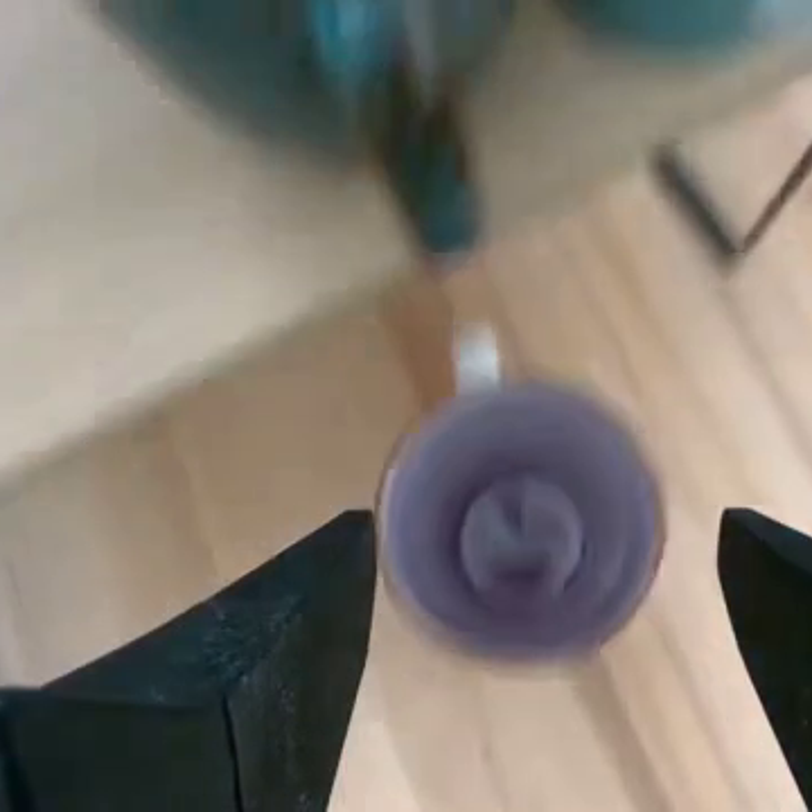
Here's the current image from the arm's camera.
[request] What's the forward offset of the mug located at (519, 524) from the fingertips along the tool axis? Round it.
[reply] 11 cm.
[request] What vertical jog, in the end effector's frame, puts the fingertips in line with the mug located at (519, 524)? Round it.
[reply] Down 6 cm.
